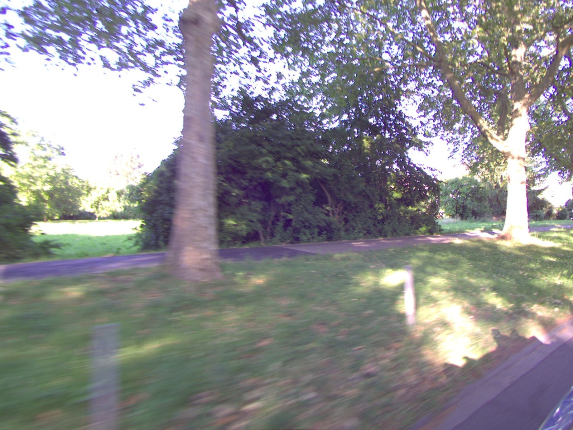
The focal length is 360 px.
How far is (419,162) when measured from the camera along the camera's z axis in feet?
76.4

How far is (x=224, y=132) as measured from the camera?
13475 millimetres

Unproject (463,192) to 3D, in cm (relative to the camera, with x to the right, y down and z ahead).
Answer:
(2483, -303, 4899)

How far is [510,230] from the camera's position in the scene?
15149 mm

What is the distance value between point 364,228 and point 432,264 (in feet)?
31.3

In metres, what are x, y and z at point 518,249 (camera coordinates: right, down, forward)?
(8.02, 1.14, 12.02)

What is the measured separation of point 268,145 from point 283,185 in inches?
63.2

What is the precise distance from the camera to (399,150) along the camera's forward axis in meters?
21.6

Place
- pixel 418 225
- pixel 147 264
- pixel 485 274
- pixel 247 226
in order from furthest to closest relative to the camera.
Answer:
pixel 418 225 > pixel 247 226 > pixel 485 274 > pixel 147 264

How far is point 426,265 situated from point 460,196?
4674 cm

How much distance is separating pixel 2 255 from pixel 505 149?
17817 mm

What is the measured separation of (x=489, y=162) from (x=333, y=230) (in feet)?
80.5

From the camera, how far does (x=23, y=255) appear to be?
9544 millimetres

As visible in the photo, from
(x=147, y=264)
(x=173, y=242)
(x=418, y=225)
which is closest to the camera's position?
(x=173, y=242)

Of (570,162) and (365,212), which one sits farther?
(570,162)

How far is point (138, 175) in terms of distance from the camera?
1313 cm

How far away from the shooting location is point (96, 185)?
60.4m

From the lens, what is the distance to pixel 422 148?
22.7 metres

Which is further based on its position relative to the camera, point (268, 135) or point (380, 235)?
point (380, 235)

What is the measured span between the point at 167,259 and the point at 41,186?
40.3 m

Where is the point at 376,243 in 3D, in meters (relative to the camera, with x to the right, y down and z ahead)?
(3.40, 1.05, 13.36)

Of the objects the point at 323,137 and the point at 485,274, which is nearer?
the point at 485,274

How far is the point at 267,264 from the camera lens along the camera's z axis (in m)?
7.77
